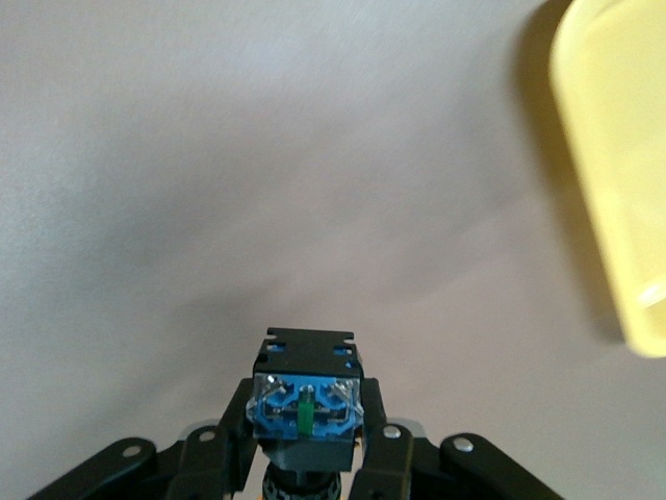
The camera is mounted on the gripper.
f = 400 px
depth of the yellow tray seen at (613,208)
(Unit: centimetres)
23.7 cm

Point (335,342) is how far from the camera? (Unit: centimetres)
14.9 cm

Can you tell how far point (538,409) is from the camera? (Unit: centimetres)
33.3 cm

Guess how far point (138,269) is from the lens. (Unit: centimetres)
23.5 cm

